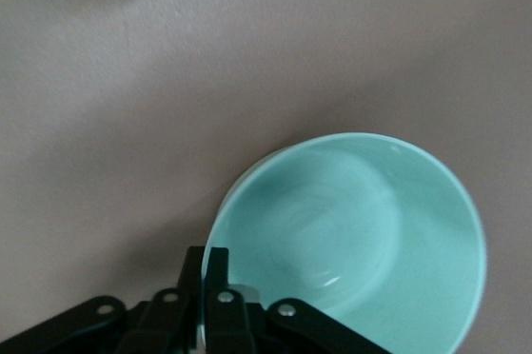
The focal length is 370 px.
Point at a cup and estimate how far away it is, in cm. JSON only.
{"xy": [353, 225], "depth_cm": 19.9}
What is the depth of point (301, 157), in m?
0.186
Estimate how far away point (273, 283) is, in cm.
19.9
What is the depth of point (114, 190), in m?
0.176
